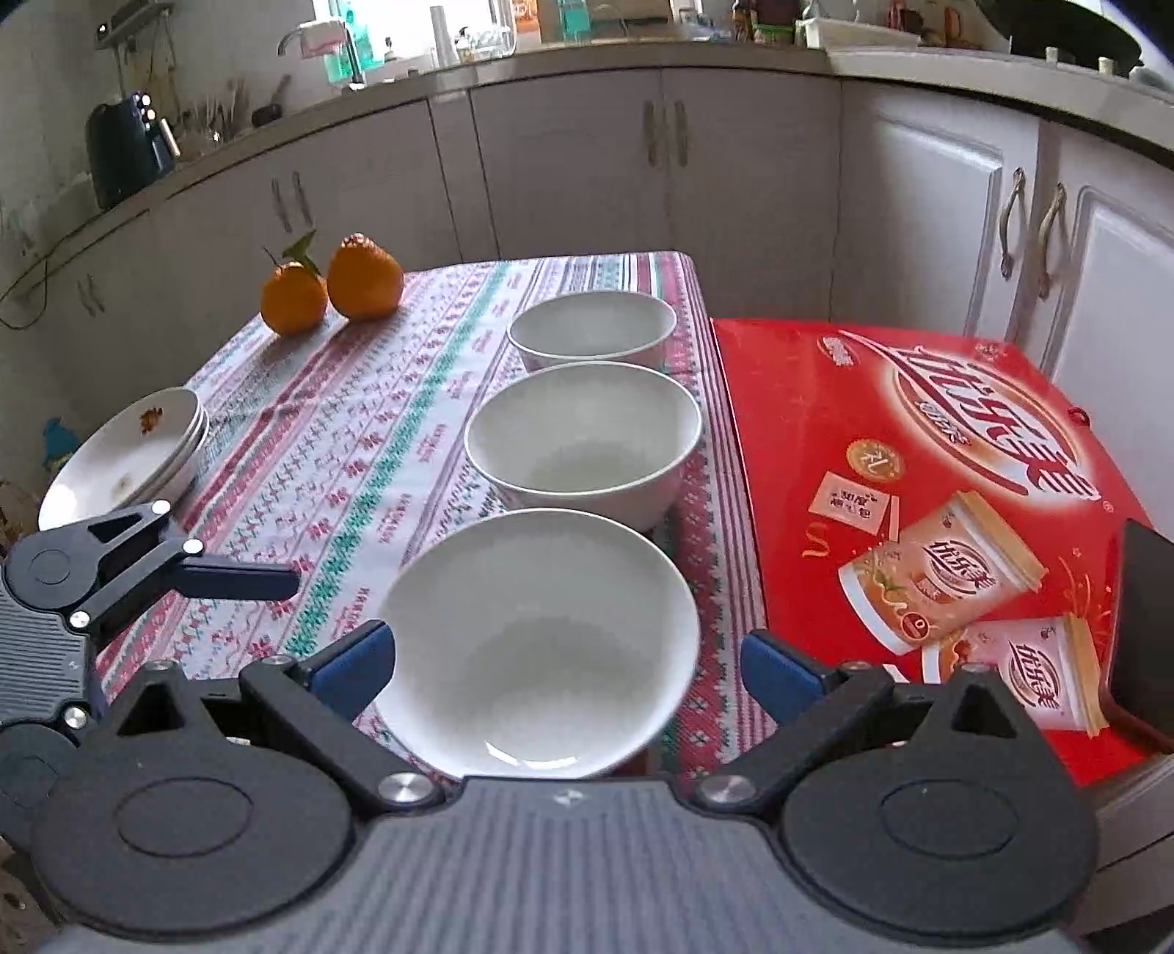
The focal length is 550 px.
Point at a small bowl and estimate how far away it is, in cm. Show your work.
Pixel: (601, 439)
Edges: (470, 419), (686, 456)
Span in pixels = √((686 − 470)² + (456 − 419)²) = 219 px
Actual span ≈ 10.6 cm
Depth = focal length × actual span / span in pixels = 550 × 10.6 / 219 = 26.6 cm
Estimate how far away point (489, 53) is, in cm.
88.0
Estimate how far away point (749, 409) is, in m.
0.35
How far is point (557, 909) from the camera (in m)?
0.04
